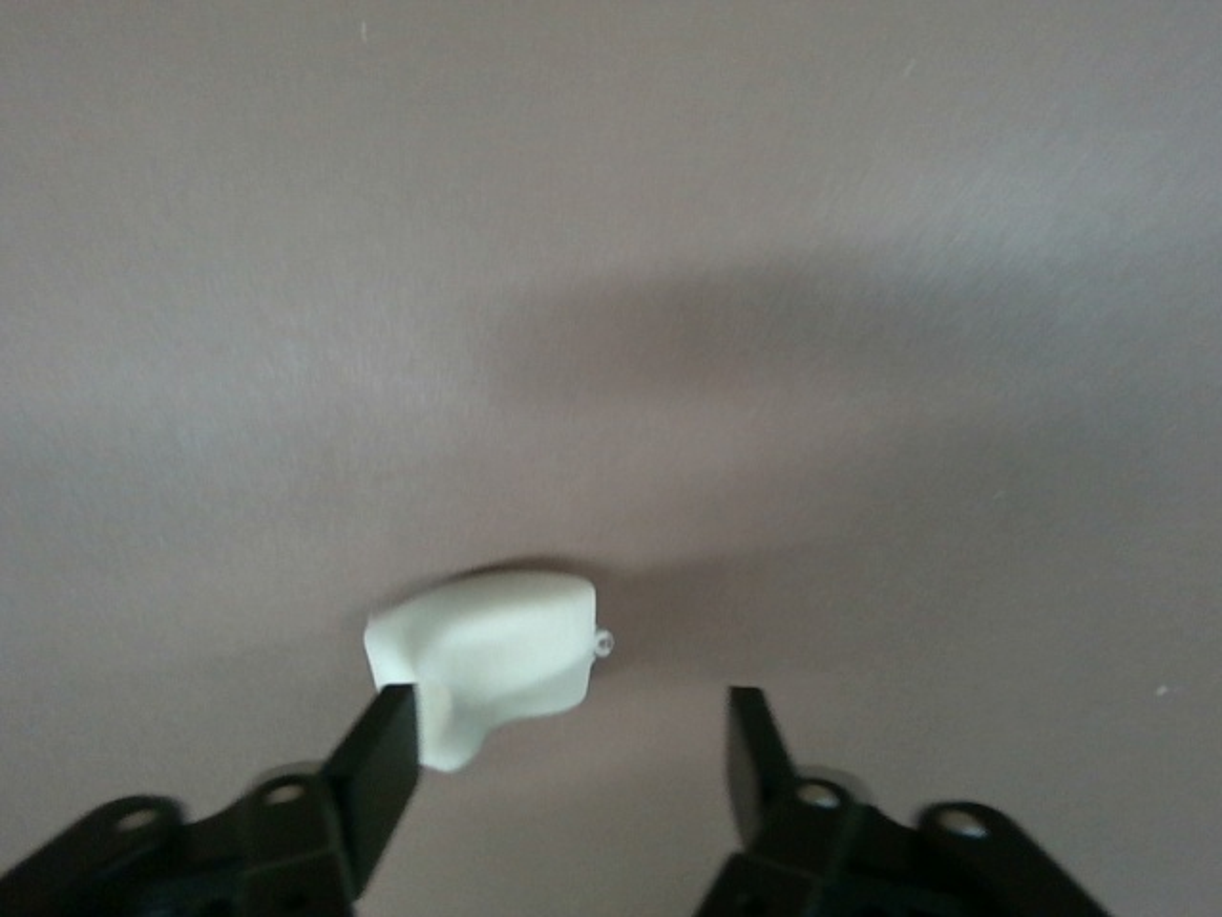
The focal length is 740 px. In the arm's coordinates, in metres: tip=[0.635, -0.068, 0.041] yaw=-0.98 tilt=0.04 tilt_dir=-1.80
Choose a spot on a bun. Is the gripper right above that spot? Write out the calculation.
Bun: at (485, 660)
Spot straight below the gripper: (574, 692)
Offset right in the picture ~ -0.021 m
Offset up in the picture ~ 0.013 m
Picture right, in the arm's axes = (cos(yaw), sin(yaw)) = (cos(-0.98), sin(-0.98)) = (0.557, -0.830)
Picture up, in the arm's axes = (-sin(yaw), cos(yaw)) = (0.830, 0.557)
Move = offset right * picture right + offset up * picture up = -0.021 * (0.557, -0.830) + 0.013 * (0.830, 0.557) = (-0.001, 0.025) m
New position = tip + move = (0.635, -0.068) + (-0.001, 0.025) = (0.634, -0.043) m
Distance to move = sqrt((-0.001)**2 + 0.025**2) = 0.025 m
Lined up (within 0.02 m)? 0.025 >= 0.02, so no
